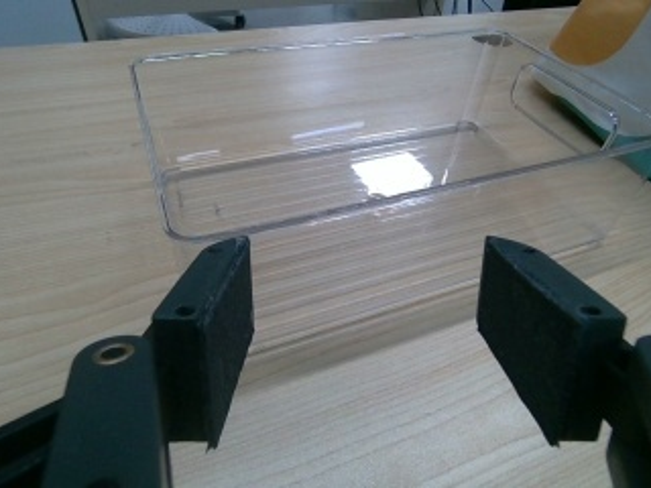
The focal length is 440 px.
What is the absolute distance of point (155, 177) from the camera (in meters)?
0.178

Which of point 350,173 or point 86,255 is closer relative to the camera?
point 86,255

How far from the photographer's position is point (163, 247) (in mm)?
251

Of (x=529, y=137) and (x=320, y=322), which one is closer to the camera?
(x=320, y=322)

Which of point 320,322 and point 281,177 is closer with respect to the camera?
point 320,322

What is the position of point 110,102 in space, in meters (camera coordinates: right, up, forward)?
(-0.177, 0.117, 0.361)

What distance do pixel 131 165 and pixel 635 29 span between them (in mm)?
377

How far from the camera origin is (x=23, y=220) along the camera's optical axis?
0.851ft

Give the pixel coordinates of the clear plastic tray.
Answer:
(157, 161)

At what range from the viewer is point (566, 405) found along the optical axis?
0.074 m

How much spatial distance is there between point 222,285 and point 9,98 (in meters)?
0.387

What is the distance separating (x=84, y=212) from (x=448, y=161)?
0.251 metres

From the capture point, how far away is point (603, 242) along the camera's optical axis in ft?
0.902

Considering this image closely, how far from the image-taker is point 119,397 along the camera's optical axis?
0.185 ft

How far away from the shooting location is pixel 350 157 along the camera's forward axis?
326 mm

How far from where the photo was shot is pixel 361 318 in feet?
0.740

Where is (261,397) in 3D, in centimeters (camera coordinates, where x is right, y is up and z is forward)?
(-2.8, -6.7, 19.2)

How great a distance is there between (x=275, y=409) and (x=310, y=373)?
0.023 metres
